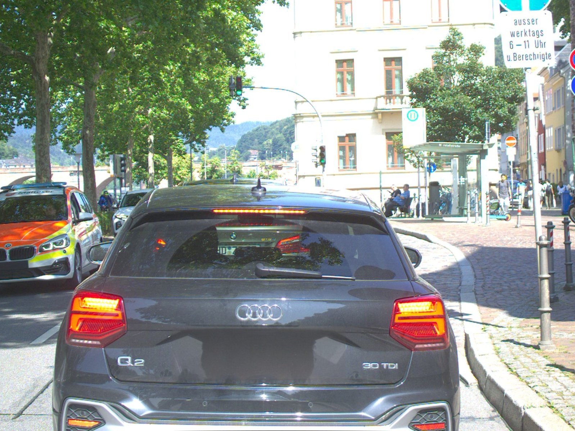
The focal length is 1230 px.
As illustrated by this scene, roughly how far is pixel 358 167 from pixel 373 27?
7757mm

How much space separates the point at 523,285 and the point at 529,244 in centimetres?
816

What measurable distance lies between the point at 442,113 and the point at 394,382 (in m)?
39.0

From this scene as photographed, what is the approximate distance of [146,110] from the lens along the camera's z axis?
238 ft

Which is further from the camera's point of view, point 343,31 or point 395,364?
point 343,31

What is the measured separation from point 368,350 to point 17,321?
10.1 m

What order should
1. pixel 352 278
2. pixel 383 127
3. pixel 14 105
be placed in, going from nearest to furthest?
1. pixel 352 278
2. pixel 14 105
3. pixel 383 127

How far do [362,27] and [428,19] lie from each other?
3704mm

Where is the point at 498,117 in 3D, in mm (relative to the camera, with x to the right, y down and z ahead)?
(7327, -3390, 42828)

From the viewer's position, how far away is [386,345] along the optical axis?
4.92 meters

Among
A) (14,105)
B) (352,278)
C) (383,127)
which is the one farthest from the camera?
(383,127)

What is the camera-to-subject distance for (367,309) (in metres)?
4.94

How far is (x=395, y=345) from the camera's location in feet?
16.1

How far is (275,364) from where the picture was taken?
196 inches

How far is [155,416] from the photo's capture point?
190 inches

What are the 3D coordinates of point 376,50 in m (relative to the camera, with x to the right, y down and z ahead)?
(4.97, -9.14, 68.70)

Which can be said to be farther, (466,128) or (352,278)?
(466,128)

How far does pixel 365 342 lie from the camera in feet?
16.4

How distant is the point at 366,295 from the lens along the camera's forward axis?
16.4 ft

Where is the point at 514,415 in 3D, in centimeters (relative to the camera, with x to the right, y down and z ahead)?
(146, 128, 795)

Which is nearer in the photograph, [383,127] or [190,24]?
[190,24]

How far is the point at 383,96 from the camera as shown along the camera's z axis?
68.7 m

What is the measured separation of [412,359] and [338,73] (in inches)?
2543
